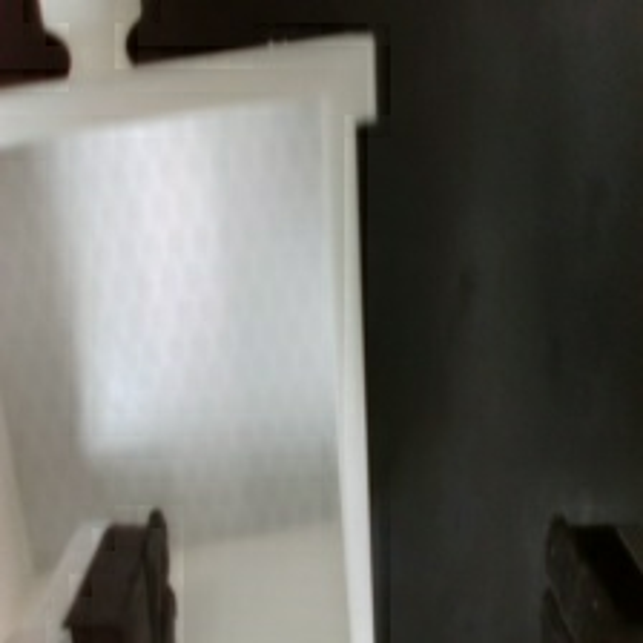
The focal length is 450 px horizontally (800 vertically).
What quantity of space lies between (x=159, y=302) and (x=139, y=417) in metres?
0.02

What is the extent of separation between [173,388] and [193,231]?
2.8 centimetres

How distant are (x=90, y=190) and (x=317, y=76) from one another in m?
0.07

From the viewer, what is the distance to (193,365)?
136mm

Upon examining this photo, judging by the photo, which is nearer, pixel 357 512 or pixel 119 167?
pixel 357 512

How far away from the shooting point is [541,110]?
0.13 m

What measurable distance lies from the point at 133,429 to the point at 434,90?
105 mm

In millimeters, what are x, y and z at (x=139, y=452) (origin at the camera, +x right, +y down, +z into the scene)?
(-58, 24, 140)

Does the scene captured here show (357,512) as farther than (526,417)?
No

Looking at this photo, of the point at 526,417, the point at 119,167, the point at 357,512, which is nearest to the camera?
the point at 357,512

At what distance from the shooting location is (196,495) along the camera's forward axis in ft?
0.47

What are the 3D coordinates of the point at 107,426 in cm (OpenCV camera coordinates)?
(-6.6, 1.9, 13.8)

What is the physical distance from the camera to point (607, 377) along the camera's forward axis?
0.14 metres

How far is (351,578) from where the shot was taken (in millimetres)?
106

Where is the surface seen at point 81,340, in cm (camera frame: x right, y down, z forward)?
(-7.1, 0.4, 13.3)

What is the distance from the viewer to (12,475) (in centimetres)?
13.9

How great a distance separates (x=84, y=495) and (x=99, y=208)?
0.05 m

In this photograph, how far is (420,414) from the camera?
14.3 cm

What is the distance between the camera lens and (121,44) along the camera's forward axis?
4.68 inches

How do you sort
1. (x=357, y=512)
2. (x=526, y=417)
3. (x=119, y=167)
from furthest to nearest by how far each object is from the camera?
1. (x=526, y=417)
2. (x=119, y=167)
3. (x=357, y=512)

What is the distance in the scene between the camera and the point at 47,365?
13.4 centimetres

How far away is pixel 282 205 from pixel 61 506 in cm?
8.8

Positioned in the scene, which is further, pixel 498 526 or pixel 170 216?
pixel 498 526
